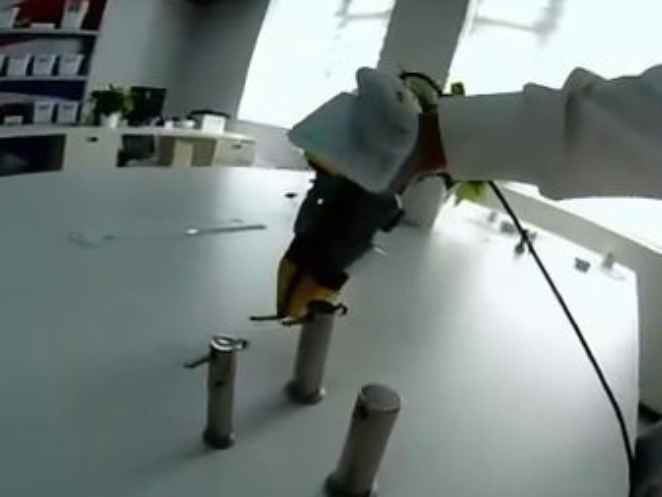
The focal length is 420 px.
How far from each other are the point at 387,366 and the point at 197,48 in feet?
19.020

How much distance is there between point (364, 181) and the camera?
0.271 metres

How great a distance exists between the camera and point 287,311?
0.337m

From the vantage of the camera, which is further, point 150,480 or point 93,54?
point 93,54

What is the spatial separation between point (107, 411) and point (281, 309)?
16.8cm

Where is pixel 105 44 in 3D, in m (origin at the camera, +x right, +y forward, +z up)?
(-2.925, 4.393, 2.806)

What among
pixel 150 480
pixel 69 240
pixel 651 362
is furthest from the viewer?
pixel 651 362

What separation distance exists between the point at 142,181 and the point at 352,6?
128.26 inches

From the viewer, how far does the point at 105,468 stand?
166mm

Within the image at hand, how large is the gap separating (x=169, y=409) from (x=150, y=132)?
11.187 ft

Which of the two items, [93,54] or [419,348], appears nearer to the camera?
[419,348]

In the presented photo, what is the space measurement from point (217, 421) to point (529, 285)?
2.148 feet

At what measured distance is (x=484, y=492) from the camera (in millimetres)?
200

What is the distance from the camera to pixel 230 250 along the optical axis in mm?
519

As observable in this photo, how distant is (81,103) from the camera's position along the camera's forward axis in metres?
4.382

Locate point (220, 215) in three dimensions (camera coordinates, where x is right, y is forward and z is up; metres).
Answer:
(-0.182, 0.679, 0.060)

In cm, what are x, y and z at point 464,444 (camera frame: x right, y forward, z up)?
(8.8, 24.2, -12.7)

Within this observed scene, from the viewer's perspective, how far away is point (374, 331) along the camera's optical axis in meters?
0.381

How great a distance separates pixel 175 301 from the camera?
1.170ft

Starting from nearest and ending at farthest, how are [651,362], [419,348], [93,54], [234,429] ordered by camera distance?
[234,429]
[419,348]
[651,362]
[93,54]

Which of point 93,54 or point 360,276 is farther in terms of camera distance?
point 93,54

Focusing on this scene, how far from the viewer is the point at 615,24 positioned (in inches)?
74.01

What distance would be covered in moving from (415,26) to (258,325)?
3.084 metres
